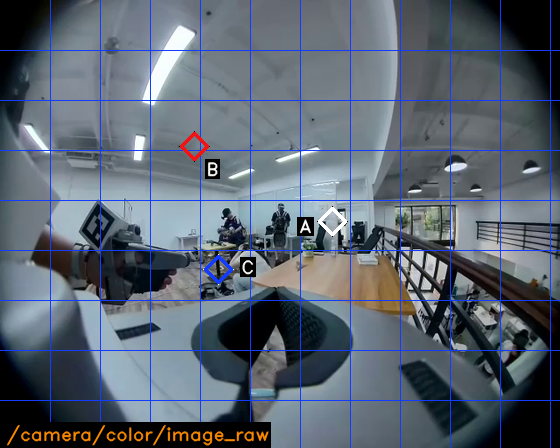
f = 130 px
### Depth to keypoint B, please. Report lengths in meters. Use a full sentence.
The z-distance from the camera to keypoint B is 3.72m.

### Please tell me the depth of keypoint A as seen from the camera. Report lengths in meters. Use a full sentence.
The z-distance from the camera to keypoint A is 3.87m.

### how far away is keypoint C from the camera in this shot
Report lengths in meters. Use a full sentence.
Keypoint C lies at roughly 2.65m from the camera.

